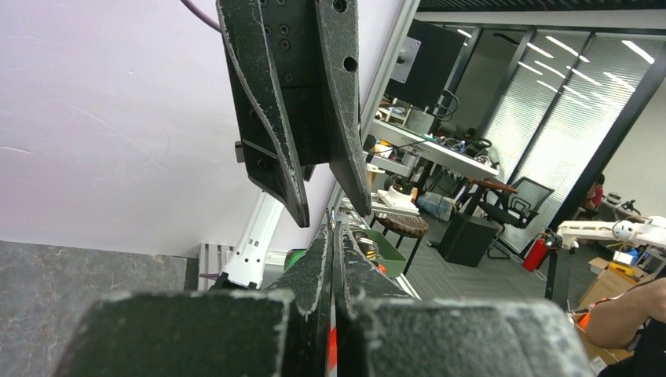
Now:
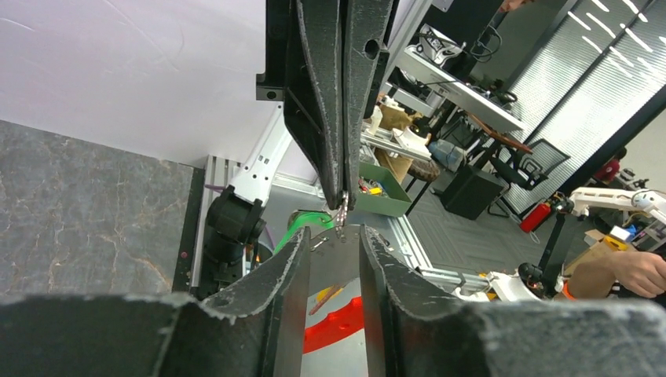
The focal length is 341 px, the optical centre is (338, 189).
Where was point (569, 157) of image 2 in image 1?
[553, 190]
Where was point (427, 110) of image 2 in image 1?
[404, 170]
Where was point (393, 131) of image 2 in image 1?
[378, 192]
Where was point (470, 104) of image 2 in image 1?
[443, 159]
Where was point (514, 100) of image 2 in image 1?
[489, 145]
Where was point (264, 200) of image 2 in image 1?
[258, 282]
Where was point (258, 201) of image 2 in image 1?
[253, 284]
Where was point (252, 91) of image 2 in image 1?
[237, 177]
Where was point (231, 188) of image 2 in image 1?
[225, 275]
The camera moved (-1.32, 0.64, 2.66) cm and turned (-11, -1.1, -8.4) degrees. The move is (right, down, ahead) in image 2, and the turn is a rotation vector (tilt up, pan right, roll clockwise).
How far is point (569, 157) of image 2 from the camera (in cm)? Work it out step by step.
Match in image 1: (553, 190)
Lens distortion: small
Corrected for the turn = (553, 190) rotated by (11, 1.1, 8.4) degrees = (567, 157)
Parallax in x = 567 − 569 = -2 px, too small to triangulate
Depth ≈ 359.2 cm
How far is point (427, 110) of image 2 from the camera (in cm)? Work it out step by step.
Match in image 1: (404, 170)
Lens distortion: small
Corrected for the turn = (404, 170) rotated by (11, 1.1, 8.4) degrees = (420, 114)
Parallax in x = 420 − 427 = -7 px, too small to triangulate
Depth ≈ 94.8 cm
